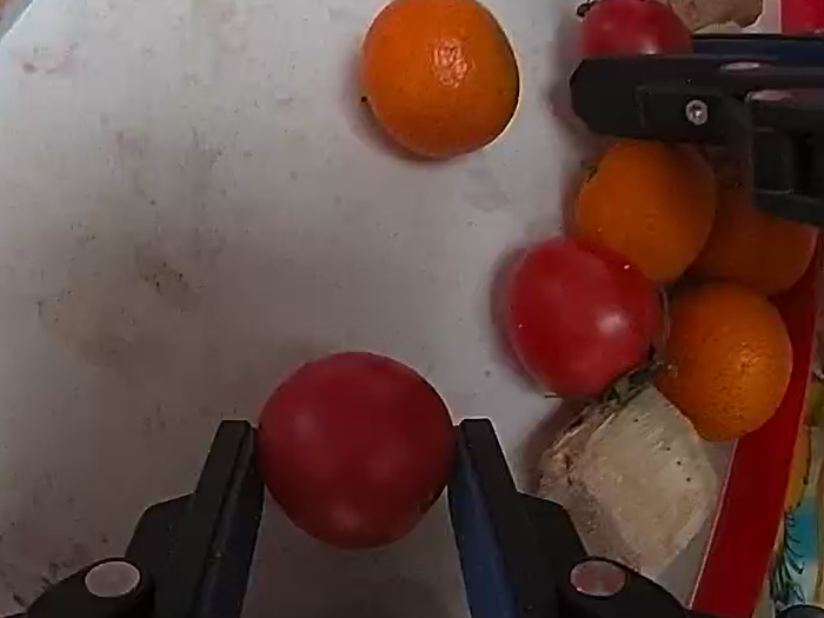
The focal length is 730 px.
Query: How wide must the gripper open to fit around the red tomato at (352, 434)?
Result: 1.2in
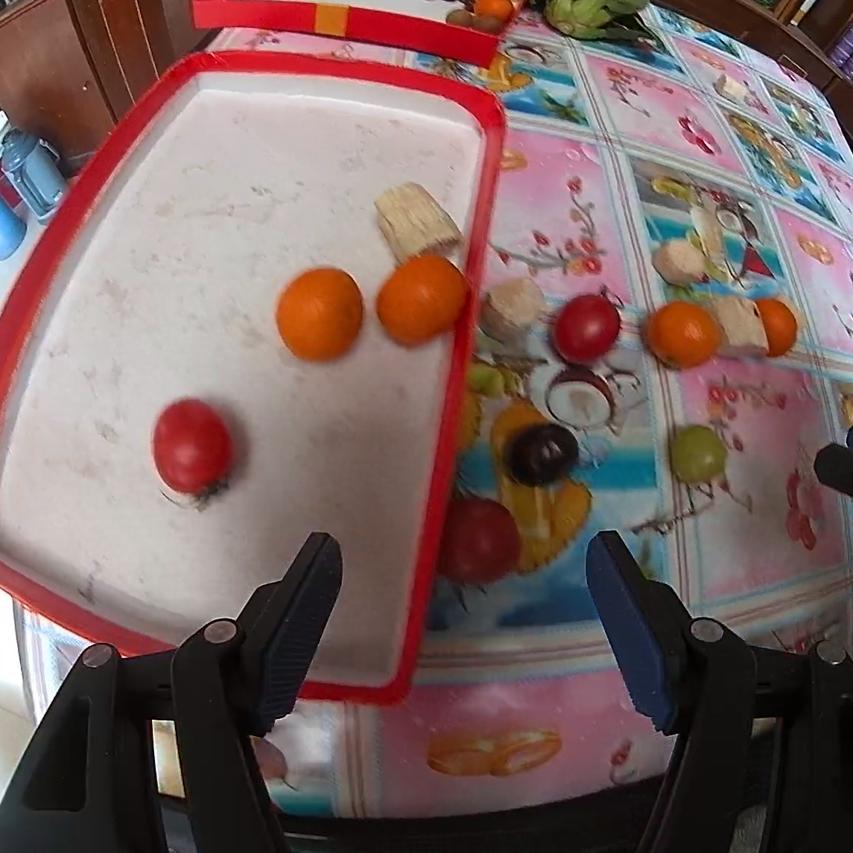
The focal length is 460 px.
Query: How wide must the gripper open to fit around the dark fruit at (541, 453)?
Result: 1.1in
